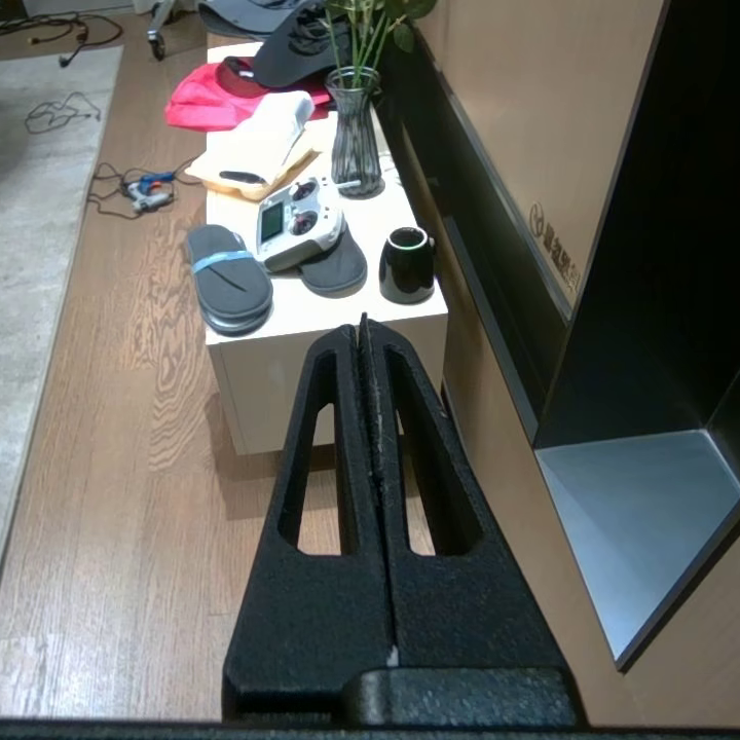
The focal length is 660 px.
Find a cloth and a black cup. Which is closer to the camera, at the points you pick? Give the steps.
Cloth: pixel (214, 101), depth: about 152.2 cm
Black cup: pixel (406, 255), depth: about 100.2 cm
Comparison: 100.2 < 152.2
Closer: black cup
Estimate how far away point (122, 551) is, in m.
1.24
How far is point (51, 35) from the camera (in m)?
3.05
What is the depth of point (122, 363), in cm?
158.4
